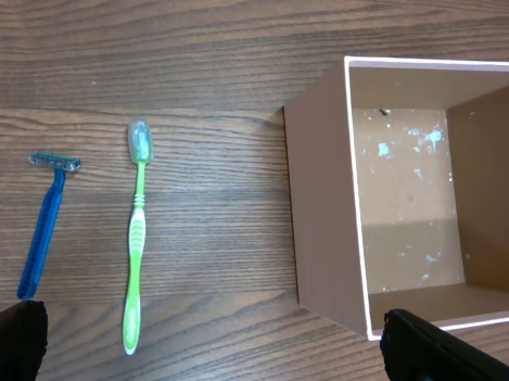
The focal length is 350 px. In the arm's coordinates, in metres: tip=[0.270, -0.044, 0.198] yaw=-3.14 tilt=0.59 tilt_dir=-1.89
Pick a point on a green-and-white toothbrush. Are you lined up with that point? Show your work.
Green-and-white toothbrush: at (138, 134)
Spot straight below the gripper: (160, 260)
Error right in the picture: about -0.021 m
Error up in the picture: about 0.101 m
Picture right, in the arm's axes = (cos(yaw), sin(yaw)) = (cos(-3.14), sin(-3.14)) = (-1.000, -0.002)
Picture up, in the arm's axes = (-sin(yaw), cos(yaw)) = (0.002, -1.000)
Move = error right * picture right + error up * picture up = -0.021 * (-1.000, -0.002) + 0.101 * (0.002, -1.000) = (0.021, -0.101) m
Goal = tip + move = (0.270, -0.044) + (0.021, -0.101) = (0.291, -0.145) m
Distance to move = sqrt(0.021^2 + (-0.101)^2) = 0.103 m
Lined up (within 0.02 m)? 0.103 >= 0.02, so no
